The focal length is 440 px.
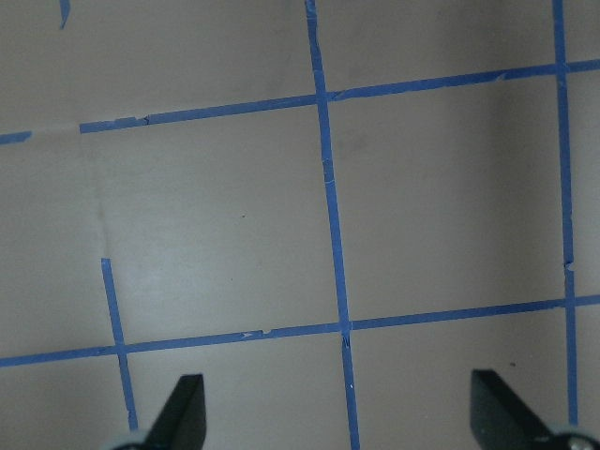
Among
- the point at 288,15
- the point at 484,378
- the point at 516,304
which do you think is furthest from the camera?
the point at 516,304

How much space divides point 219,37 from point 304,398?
0.391 m

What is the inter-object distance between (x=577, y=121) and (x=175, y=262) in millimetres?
435

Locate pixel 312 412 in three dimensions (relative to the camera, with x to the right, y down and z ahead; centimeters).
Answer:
(1.2, 20.7, 48.4)

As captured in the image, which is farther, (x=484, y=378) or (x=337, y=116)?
(x=337, y=116)

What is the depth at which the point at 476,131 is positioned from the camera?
438 millimetres

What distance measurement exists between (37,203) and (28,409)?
0.776 feet

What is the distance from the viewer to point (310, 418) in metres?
0.485

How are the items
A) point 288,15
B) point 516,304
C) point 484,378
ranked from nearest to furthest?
point 484,378, point 288,15, point 516,304

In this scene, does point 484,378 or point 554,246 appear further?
point 554,246

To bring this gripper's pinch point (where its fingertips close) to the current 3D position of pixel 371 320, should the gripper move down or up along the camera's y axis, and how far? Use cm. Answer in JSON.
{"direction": "down", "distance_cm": 4.4}

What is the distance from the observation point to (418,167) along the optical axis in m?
0.445

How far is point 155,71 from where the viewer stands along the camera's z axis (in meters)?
0.439

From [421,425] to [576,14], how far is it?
0.452 meters

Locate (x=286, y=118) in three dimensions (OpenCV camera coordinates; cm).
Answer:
(-1.6, -10.8, 44.1)

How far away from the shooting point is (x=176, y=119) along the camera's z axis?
0.444 meters

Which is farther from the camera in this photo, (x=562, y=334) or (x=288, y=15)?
(x=562, y=334)

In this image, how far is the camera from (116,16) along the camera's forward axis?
0.432 meters

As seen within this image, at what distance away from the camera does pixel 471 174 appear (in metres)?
0.444

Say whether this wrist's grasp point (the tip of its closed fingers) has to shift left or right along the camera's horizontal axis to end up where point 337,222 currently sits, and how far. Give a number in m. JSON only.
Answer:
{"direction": "right", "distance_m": 0.026}

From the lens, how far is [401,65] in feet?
1.416

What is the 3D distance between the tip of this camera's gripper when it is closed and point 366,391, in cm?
34.7

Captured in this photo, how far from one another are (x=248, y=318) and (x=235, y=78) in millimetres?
250

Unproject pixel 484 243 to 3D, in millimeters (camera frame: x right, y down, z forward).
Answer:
(189, 19, 453)

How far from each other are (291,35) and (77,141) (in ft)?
0.800

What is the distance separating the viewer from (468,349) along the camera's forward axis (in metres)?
0.469

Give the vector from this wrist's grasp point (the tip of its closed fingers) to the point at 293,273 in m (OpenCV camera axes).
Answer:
(-0.020, -0.006, 0.303)
